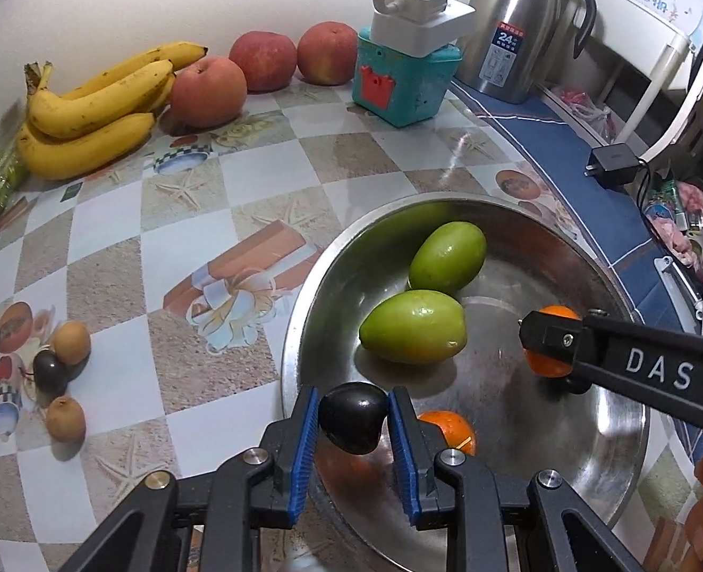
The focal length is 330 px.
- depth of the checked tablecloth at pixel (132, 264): 7.1 inches
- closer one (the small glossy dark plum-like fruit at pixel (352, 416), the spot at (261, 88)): the small glossy dark plum-like fruit at pixel (352, 416)
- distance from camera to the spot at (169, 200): 8.2 inches
